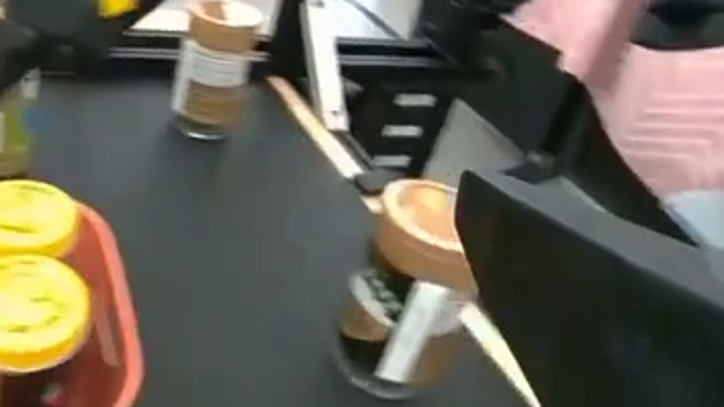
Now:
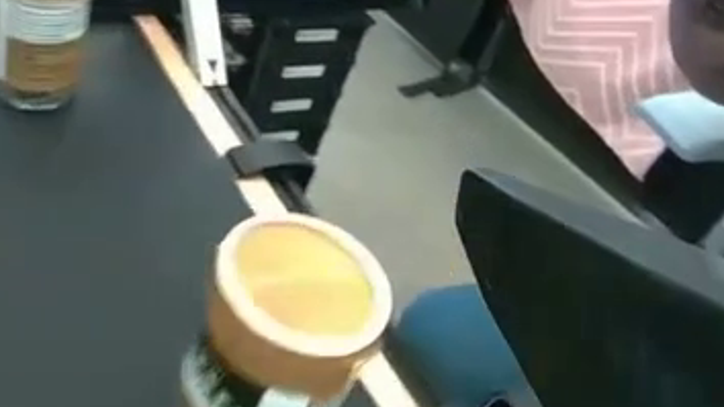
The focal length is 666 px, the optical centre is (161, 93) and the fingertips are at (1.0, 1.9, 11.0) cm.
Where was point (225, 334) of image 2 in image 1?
[389, 241]
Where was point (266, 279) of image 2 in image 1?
[415, 208]
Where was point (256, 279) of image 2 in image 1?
[409, 208]
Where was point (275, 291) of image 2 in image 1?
[419, 215]
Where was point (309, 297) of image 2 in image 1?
[442, 222]
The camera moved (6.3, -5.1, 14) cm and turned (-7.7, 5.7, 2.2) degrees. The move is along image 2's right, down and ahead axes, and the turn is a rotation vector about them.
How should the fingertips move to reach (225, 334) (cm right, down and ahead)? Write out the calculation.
Same point in image 1: (389, 241)
Lens distortion: small
Corrected for the turn = (389, 241) rotated by (7.7, -5.7, -2.2) degrees = (317, 139)
Disparity in y = 139 − 334 = -195 px
Pixels from centre = 139 − 93 = 46 px
Depth = (focal length × move down − pixels from centre × move ahead) / disparity = (666 × (-5.1) − 46 × 14) / (-195) = (-3396.6 − 644) / (-195) = -4040.6 / (-195) = 20.7 cm
Right of the camera = (x − centre x) × depth / focal length = (225 − 161) × 20.7 / 666 = 2.0 cm
Down from the camera = (y − centre y) × depth / focal length = (334 − 93) × 20.7 / 666 = 7.5 cm
From the fingertips = (right, down, depth) − fingertips = (2.0, 7.5, 20.7) − (1.0, 1.9, 11.0) = (1.0, 5.6, 9.7) cm
Between the fingers? no
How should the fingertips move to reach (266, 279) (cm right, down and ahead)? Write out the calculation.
Same point in image 1: (415, 208)
Lens distortion: small
Corrected for the turn = (415, 208) rotated by (7.7, -5.7, -2.2) degrees = (341, 107)
Disparity in y = 107 − 279 = -172 px
Pixels from centre = 107 − 93 = 14 px
Depth = (focal length × move down − pixels from centre × move ahead) / disparity = (666 × (-5.1) − 14 × 14) / (-172) = (-3396.6 − 196) / (-172) = -3592.6 / (-172) = 20.9 cm
Right of the camera = (x − centre x) × depth / focal length = (266 − 161) × 20.9 / 666 = 3.3 cm
Down from the camera = (y − centre y) × depth / focal length = (279 − 93) × 20.9 / 666 = 5.8 cm
From the fingertips = (right, down, depth) − fingertips = (3.3, 5.8, 20.9) − (1.0, 1.9, 11.0) = (2.3, 3.9, 9.9) cm
Between the fingers? no
